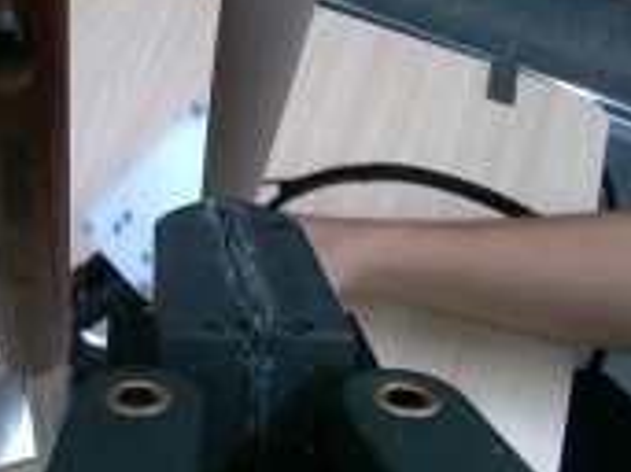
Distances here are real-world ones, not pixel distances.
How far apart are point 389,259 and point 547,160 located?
0.25 m

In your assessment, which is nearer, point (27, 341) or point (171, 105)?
point (27, 341)

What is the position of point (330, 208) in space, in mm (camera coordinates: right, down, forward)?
(8, -19, 571)

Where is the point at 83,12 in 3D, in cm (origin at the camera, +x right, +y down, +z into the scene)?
(-18.6, -18.1, 62.1)

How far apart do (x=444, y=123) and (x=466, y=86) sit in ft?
0.15

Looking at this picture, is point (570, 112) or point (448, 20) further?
point (448, 20)

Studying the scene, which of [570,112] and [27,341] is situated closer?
[27,341]

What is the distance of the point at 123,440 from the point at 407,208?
52.8cm

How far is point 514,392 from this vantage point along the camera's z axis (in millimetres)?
528

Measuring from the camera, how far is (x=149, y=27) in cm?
62.7

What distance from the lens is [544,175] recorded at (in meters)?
0.63

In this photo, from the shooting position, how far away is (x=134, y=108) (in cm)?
58.1

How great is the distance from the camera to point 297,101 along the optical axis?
2.014 ft

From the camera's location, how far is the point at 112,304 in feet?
1.37

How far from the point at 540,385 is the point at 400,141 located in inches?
7.69

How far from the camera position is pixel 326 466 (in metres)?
0.08

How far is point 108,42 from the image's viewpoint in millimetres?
610

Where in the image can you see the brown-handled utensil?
(5, 86)
